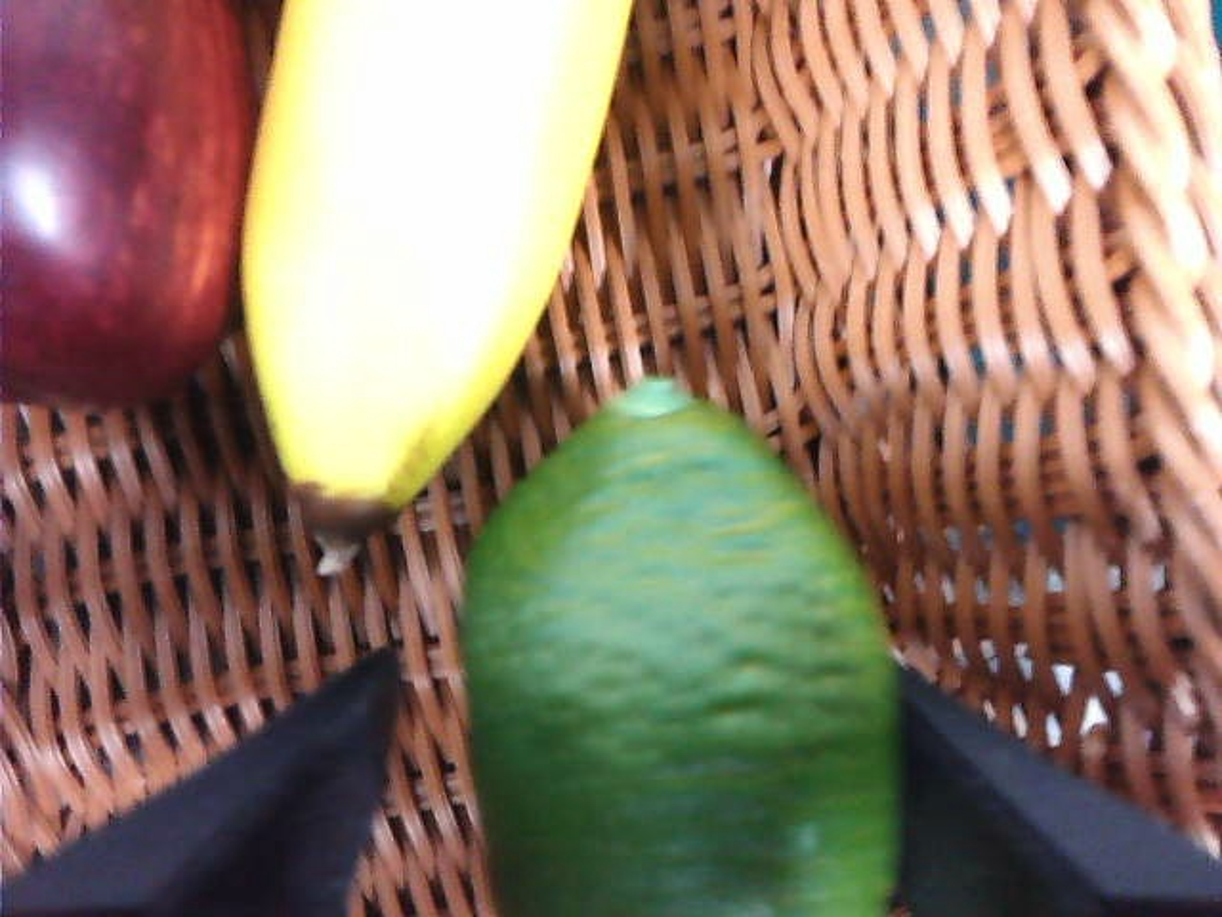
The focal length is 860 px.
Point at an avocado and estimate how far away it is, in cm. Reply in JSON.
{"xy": [678, 667], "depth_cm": 8.9}
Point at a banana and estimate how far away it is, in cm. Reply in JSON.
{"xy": [411, 230], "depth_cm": 9.8}
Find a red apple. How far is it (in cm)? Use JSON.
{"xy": [105, 193], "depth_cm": 9.0}
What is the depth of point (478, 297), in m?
0.102
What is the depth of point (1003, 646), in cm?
11.8
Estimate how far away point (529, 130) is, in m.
0.101
